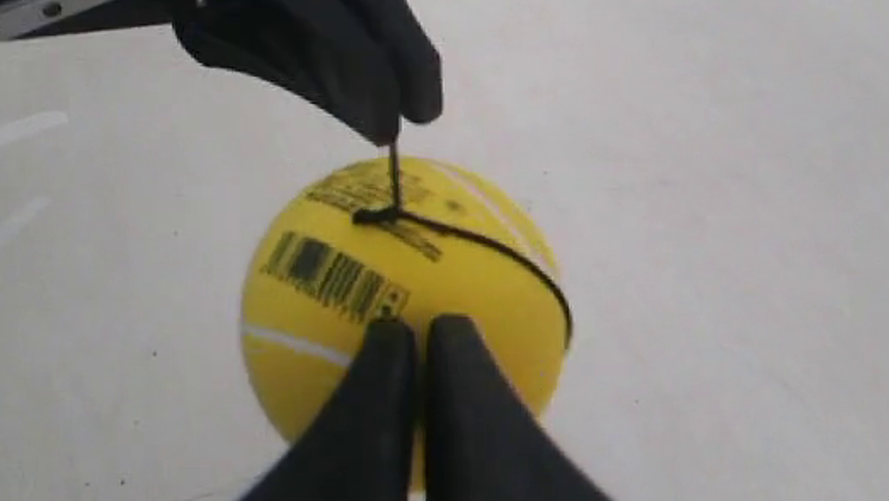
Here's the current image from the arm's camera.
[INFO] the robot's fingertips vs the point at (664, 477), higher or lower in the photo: Higher
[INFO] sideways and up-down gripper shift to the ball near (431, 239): Right: 0.1cm, up: 1.9cm
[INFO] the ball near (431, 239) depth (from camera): 11.9cm
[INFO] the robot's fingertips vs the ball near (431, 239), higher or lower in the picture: Lower
